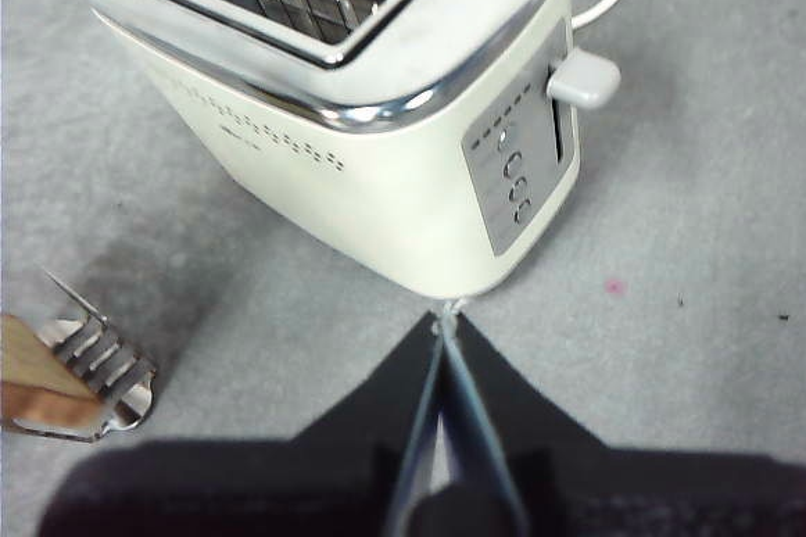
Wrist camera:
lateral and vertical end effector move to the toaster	left by 4.0 centimetres, then up by 4.2 centimetres
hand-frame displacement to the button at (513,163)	right by 3.0 centimetres, then down by 2.1 centimetres, then forward by 17.8 centimetres
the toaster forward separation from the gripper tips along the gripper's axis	15.4 centimetres
